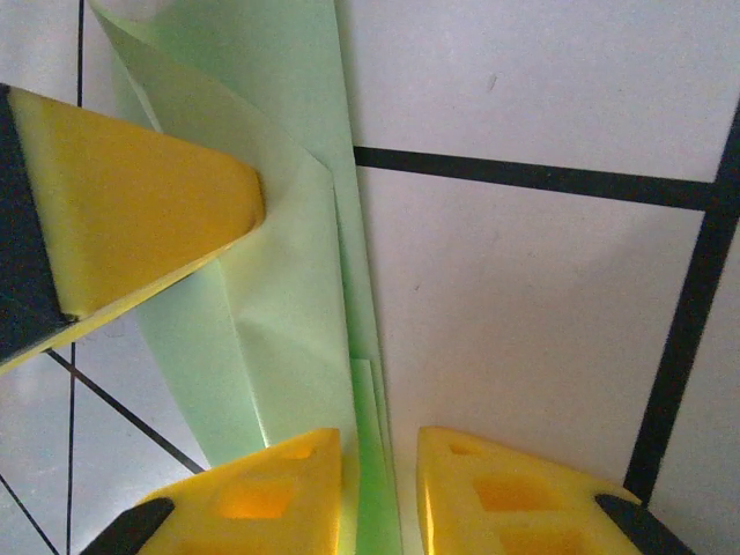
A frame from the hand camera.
depth reading for the spot at (39, 56): 19 cm
camera-nearest of the spot at (363, 141) and the spot at (539, 83): the spot at (539, 83)
the spot at (411, 246) depth value: 9 cm
depth difference (the spot at (349, 498) farther than the spot at (719, 224)): 4 cm
true distance the spot at (39, 56) to the spot at (349, 498): 21 cm
camera depth of the spot at (702, 190): 6 cm
